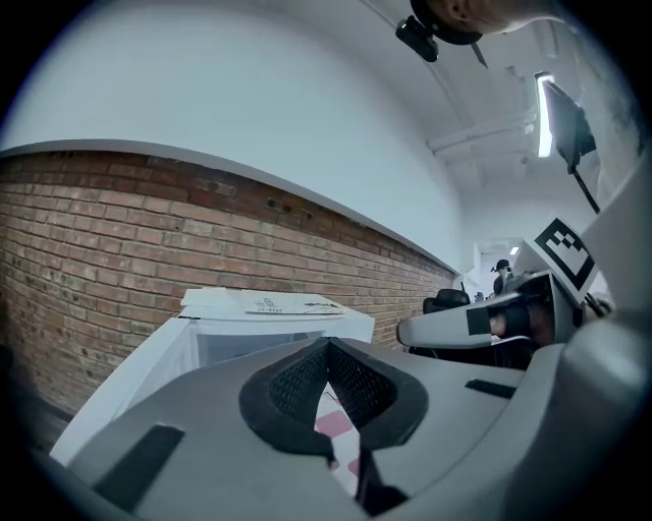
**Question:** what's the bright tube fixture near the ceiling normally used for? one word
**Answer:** Lighting

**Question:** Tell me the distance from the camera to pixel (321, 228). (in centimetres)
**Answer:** 77.7 cm

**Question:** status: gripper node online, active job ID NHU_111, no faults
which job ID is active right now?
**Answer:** It's NHU_111

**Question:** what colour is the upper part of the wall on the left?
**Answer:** The upper part of the wall is white.

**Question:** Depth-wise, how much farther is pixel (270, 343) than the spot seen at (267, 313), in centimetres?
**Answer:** 22.2 cm

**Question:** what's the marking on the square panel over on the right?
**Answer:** It's a black and white blocky pattern, like a fiducial marker.

